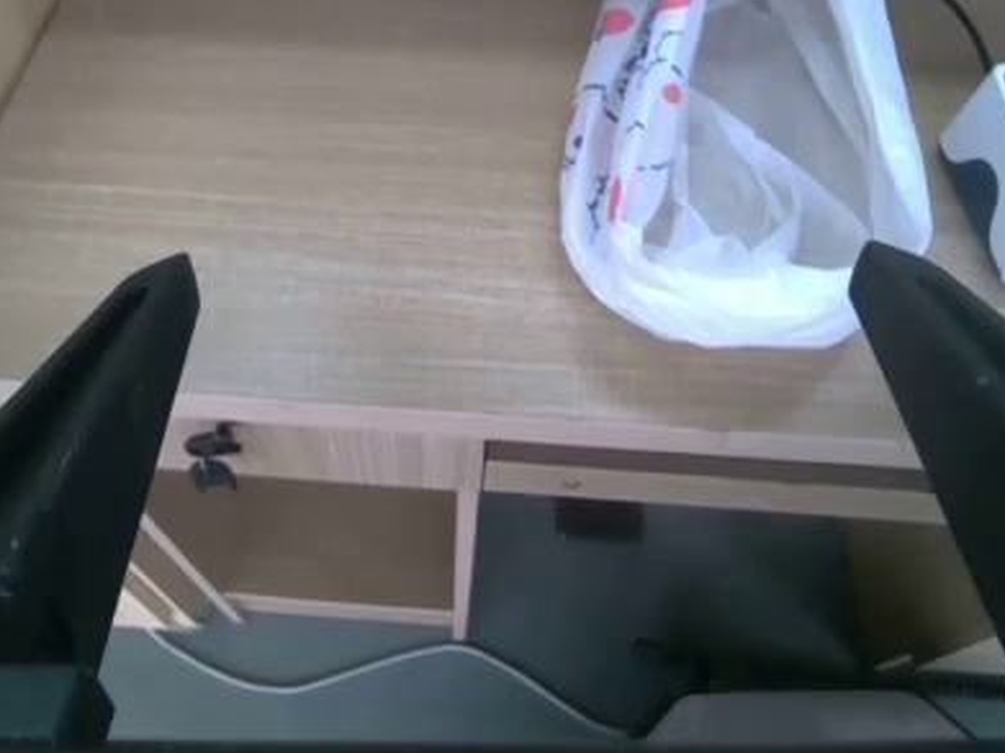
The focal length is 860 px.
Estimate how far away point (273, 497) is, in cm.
101.4
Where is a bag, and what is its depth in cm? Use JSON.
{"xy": [738, 119], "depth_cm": 52.3}
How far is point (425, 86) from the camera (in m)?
0.56
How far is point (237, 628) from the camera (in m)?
1.06
